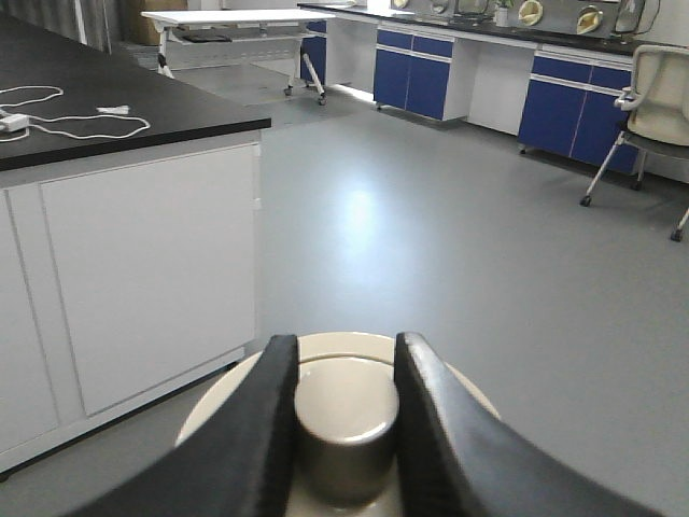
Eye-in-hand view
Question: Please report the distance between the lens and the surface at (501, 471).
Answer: roughly 0.07 metres

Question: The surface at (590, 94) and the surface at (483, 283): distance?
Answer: roughly 1.79 metres

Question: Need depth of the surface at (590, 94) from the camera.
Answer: roughly 3.25 metres

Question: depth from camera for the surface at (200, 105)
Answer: roughly 1.41 metres

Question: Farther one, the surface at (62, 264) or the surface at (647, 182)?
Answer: the surface at (647, 182)

